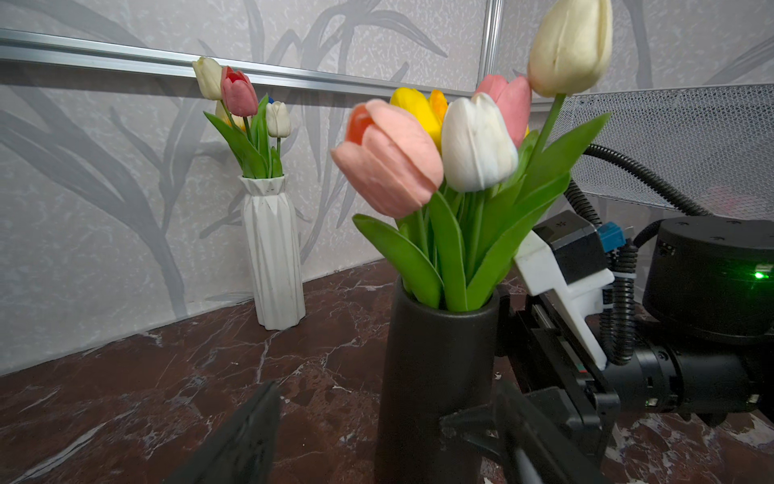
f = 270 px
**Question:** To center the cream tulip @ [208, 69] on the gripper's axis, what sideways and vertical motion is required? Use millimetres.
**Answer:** The sideways and vertical offset from the gripper's axis to the cream tulip @ [208, 69] is 200 millimetres to the left and 113 millimetres up.

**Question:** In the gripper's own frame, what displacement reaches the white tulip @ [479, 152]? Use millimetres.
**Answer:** Measured from the fingertips in the gripper frame, the white tulip @ [479, 152] lies 45 millimetres to the right, 66 millimetres up and 67 millimetres forward.

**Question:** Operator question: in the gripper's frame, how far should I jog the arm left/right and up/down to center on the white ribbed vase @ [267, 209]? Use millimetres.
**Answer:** Go 169 millimetres to the left and 52 millimetres down.

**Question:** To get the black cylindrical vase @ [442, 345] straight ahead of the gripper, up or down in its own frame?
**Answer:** Go down.

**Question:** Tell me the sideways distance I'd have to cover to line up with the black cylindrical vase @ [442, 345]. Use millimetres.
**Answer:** 37 millimetres to the right, roughly.

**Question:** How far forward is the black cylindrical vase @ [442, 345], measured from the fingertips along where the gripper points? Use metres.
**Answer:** 0.064 metres forward.

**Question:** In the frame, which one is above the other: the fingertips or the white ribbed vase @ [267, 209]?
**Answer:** The white ribbed vase @ [267, 209] appears above the fingertips in the frame.

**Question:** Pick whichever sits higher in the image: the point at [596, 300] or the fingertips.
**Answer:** In the image, the point at [596, 300] appears higher than the fingertips.

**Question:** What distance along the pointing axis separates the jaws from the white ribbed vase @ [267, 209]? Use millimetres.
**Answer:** Roughly 317 millimetres.

